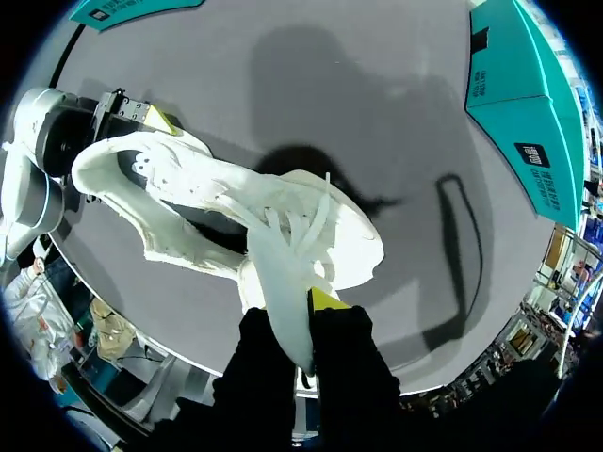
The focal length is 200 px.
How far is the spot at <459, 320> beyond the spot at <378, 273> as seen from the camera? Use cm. 4.1 cm.
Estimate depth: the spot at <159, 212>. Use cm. 17.0 cm.
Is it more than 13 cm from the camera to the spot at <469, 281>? Yes.
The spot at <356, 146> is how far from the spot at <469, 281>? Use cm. 29.8 cm.
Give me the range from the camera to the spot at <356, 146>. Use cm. 19.1 cm.
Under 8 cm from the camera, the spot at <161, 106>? No.
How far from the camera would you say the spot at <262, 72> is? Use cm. 16.7 cm.
